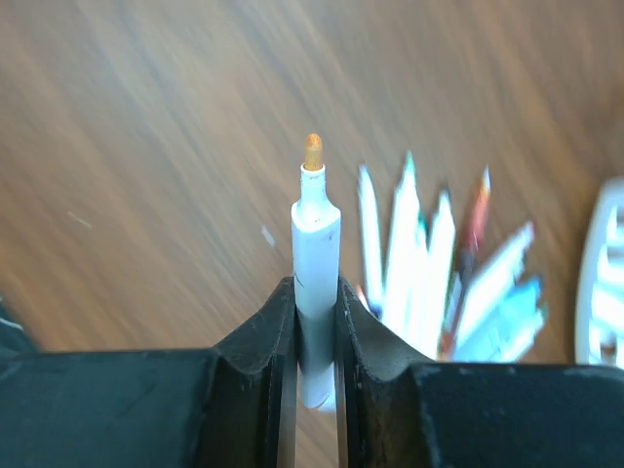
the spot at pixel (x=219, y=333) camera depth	239 mm
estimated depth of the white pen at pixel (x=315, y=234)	93 mm
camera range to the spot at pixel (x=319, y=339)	116 mm
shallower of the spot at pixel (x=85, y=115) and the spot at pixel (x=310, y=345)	the spot at pixel (x=310, y=345)
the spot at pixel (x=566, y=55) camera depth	216 mm
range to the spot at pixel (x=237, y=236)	229 mm
